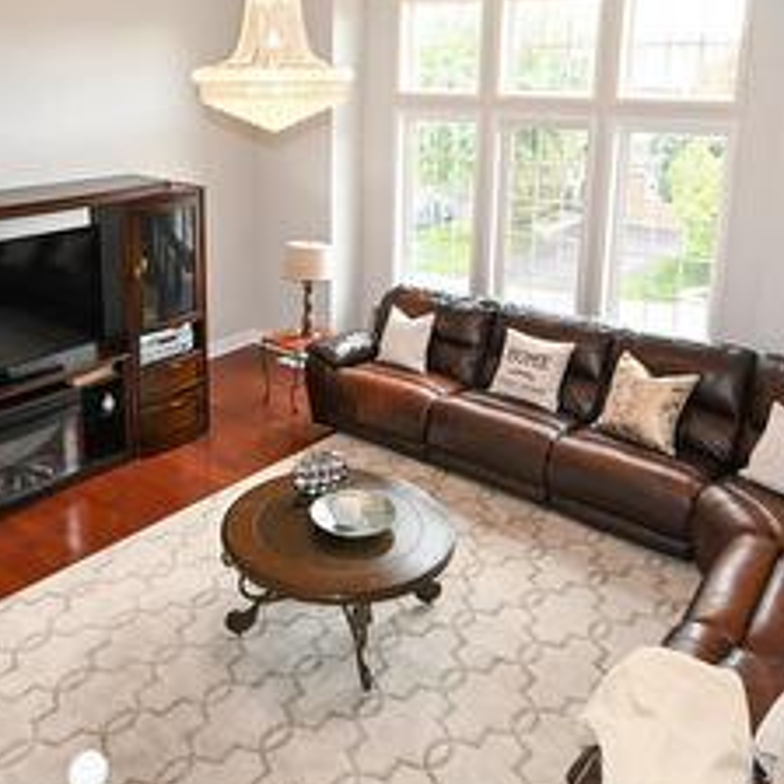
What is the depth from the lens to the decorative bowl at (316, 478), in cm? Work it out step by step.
Edge pixels: (293, 486), (345, 459)
True span parallel to the image plane ≈ 26.8 cm
Span in pixels = √((345 − 293)² + (486 − 459)²) = 59 px
Focal length ≈ 840 px
Depth = focal length × true span ÷ span in pixels = 840 × 26.8 ÷ 59 = 381.6 cm
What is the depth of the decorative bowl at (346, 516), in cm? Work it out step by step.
Edge pixels: (308, 513), (395, 513)
True span parallel to the image plane ≈ 36.9 cm
Span in pixels = 395 − 308 = 87 px
Depth = focal length × true span ÷ span in pixels = 840 × 36.9 ÷ 87 = 356.3 cm
